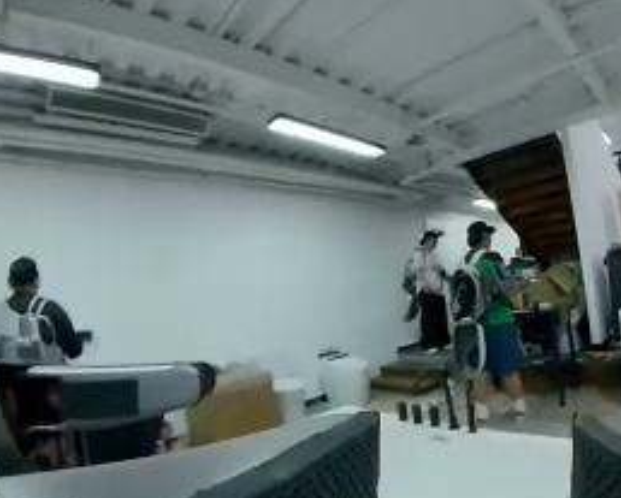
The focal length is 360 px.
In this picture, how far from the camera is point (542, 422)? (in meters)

2.22 m

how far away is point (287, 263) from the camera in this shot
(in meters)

4.26 m

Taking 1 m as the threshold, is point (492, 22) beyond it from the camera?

Yes

